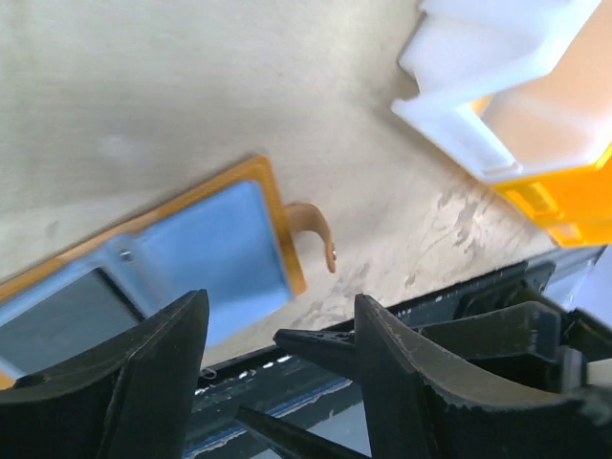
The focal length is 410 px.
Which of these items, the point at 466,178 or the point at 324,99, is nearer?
the point at 324,99

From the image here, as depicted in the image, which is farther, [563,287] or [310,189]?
[563,287]

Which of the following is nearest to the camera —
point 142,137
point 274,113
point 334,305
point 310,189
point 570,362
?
point 570,362

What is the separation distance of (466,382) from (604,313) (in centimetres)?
78.0

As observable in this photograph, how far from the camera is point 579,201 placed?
13.39 inches

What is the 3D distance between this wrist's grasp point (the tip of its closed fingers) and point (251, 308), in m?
0.094

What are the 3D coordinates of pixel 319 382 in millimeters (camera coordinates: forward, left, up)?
(352, -12, -131)

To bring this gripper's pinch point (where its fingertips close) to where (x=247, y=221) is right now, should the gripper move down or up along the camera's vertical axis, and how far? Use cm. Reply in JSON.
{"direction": "up", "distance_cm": 3.0}

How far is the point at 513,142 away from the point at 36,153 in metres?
0.262

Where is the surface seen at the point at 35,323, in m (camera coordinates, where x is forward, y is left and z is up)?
(0.171, 0.114, -0.040)

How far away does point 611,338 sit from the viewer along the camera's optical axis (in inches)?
15.77

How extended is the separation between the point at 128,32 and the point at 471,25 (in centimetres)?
14.8

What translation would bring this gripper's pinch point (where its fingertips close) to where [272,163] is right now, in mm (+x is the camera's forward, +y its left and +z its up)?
(61, 8, 59)

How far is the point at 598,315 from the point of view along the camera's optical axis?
69.3 centimetres

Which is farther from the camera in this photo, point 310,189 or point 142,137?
point 310,189

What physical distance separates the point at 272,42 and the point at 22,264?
138mm

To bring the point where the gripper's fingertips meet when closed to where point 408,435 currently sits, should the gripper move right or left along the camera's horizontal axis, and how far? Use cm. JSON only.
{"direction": "right", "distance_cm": 2.9}

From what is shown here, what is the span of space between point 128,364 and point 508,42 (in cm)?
18.3

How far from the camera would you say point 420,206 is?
0.308 m

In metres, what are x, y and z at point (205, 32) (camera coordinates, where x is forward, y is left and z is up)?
(0.158, 0.039, 0.076)

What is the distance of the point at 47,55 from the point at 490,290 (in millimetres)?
459

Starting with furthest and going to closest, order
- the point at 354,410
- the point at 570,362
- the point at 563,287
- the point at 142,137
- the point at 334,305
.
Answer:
the point at 563,287 > the point at 354,410 > the point at 334,305 > the point at 142,137 > the point at 570,362

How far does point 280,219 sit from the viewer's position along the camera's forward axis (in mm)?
224

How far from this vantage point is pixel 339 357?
18.6 cm

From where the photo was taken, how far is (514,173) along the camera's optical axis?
0.865 feet

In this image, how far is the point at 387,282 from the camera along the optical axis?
34.1 cm

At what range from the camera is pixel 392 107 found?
20.4 centimetres
